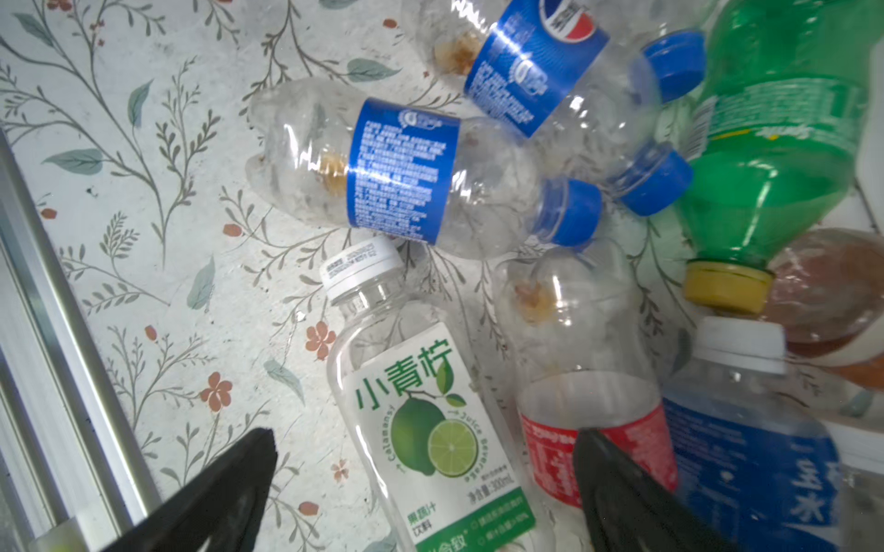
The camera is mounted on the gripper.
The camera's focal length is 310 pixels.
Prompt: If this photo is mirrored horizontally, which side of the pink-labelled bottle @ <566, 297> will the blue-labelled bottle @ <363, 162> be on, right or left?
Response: right

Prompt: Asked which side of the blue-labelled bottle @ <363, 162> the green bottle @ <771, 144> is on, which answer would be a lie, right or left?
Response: left

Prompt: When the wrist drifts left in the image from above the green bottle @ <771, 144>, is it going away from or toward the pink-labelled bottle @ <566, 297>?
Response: toward

